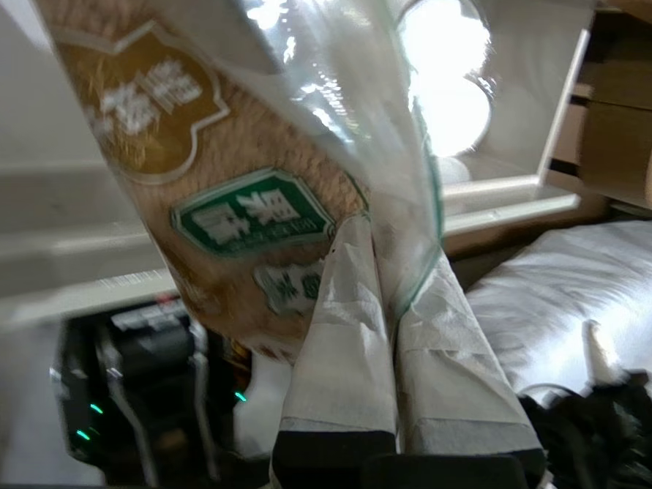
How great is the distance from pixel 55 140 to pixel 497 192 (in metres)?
0.557

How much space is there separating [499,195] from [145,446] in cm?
70.1

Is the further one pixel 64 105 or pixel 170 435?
pixel 170 435

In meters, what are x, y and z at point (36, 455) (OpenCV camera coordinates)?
(-0.435, 0.317, 0.715)

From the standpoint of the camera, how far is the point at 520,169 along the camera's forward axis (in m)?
0.732

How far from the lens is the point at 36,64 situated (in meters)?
0.432

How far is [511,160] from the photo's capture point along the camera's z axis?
741mm

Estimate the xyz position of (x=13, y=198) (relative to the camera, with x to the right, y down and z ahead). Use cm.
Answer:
(-27.5, -4.0, 42.6)

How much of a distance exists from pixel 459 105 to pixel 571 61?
166 mm

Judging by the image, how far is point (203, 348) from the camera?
0.897 m

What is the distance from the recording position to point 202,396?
89.3 centimetres

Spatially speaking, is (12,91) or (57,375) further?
(57,375)

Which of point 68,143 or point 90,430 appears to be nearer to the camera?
point 68,143

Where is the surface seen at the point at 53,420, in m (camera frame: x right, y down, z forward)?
(-0.409, 0.265, 0.718)

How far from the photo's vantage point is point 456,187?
668 mm

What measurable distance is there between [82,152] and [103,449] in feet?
1.742

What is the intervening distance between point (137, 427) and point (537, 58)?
0.856 meters

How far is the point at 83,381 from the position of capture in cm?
77.5

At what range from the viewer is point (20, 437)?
696 millimetres

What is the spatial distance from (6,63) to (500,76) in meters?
0.638

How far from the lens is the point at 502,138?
2.447 feet
